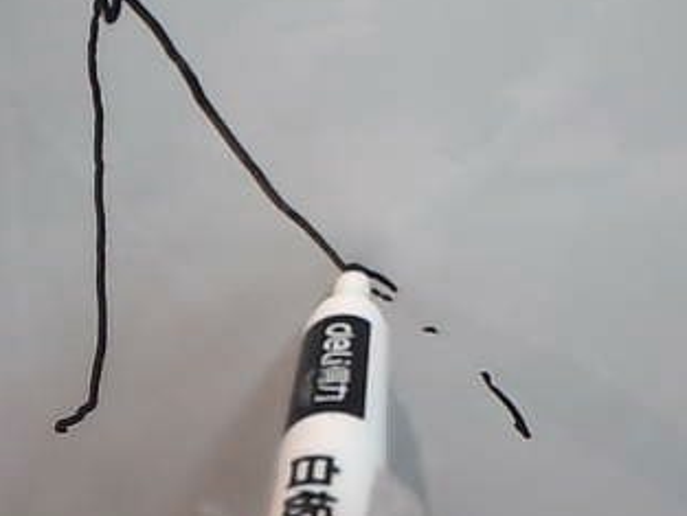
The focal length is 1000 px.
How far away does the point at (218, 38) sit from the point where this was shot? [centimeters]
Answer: The point at (218, 38) sits about 18.0 centimeters away.
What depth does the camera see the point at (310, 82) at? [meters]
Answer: Close to 0.178 meters.
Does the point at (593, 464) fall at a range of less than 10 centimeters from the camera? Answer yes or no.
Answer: no
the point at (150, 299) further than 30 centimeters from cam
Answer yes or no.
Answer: no
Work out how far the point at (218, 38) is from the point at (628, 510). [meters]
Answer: Around 0.120 meters, point to point.
